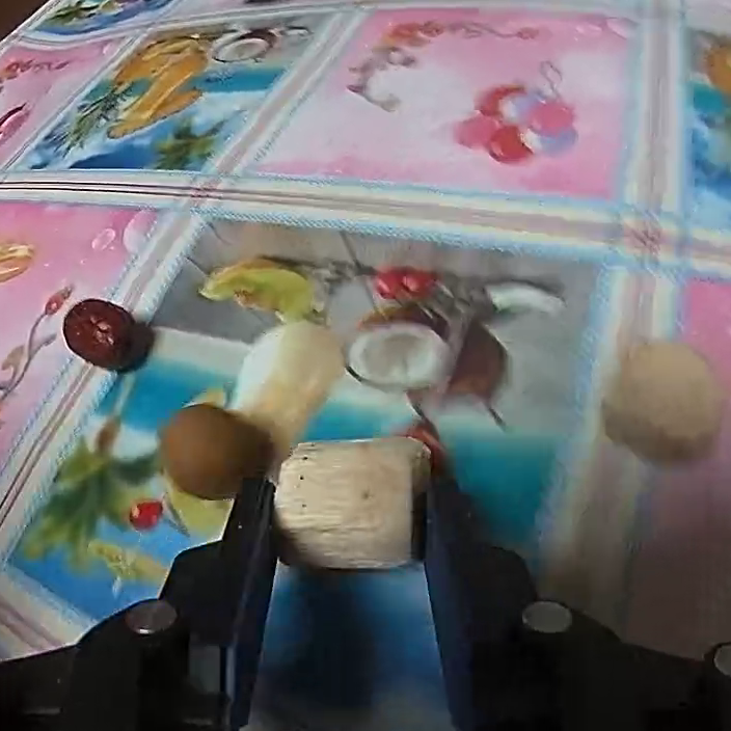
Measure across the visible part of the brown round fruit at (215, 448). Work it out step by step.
Actual span ≈ 2.2 cm
Edges: (192, 496), (234, 412)
Apparent span = √((234 - 192)² + (496 - 412)²) = 94 px
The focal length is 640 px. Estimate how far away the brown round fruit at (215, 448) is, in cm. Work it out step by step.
Distance from the camera = focal length × actual span / apparent span = 640 × 2.2 / 94 = 15.0 cm
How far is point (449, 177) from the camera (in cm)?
19.2
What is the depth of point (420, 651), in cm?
11.3
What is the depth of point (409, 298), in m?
0.166
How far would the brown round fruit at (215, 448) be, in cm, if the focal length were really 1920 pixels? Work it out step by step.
Distance from the camera = focal length × actual span / apparent span = 1920 × 2.2 / 94 = 44.9 cm
